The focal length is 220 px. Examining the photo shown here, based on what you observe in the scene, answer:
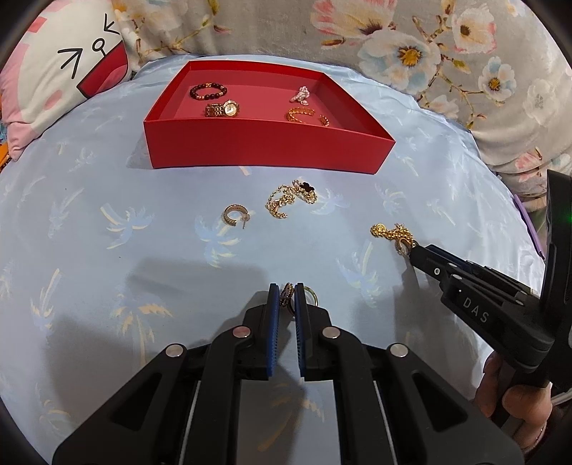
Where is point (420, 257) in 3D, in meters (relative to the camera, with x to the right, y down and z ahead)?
(0.114, 0.021, 0.161)

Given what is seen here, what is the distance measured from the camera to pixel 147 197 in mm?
149

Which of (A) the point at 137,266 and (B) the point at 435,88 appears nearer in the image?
(A) the point at 137,266

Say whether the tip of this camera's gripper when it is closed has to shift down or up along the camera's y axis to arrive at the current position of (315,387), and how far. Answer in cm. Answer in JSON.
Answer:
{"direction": "down", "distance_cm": 5.4}

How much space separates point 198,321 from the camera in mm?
111

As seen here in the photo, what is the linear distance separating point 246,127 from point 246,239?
89 mm

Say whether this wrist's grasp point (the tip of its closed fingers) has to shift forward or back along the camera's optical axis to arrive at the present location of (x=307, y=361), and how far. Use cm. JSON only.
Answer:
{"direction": "back", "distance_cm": 6.7}

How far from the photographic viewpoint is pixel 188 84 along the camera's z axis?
0.891 feet

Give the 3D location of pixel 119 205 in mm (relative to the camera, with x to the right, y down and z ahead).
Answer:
(-133, -22, 138)

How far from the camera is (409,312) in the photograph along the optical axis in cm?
14.3

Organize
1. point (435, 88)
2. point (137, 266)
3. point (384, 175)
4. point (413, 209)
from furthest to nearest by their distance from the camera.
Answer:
point (435, 88) > point (384, 175) > point (413, 209) > point (137, 266)

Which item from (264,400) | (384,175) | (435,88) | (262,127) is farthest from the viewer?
(435,88)

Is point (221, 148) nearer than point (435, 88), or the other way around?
point (221, 148)

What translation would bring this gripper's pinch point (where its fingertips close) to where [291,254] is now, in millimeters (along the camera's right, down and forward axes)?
(4, -19, 20)

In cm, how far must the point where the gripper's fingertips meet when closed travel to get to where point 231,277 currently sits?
3.4

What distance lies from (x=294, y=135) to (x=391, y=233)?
12.4 cm

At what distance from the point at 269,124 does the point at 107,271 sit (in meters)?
0.162

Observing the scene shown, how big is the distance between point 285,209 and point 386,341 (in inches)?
4.94

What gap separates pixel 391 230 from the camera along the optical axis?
0.626 ft

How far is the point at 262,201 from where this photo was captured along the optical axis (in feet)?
0.568

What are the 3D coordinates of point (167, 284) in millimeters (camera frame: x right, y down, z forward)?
(-72, 32, 118)

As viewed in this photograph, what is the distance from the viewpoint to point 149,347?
0.305ft

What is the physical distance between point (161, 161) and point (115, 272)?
10.3 centimetres

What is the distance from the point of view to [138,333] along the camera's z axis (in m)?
0.095

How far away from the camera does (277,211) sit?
17.1 centimetres

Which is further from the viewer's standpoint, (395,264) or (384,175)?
(384,175)

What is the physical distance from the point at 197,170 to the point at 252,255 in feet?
0.314
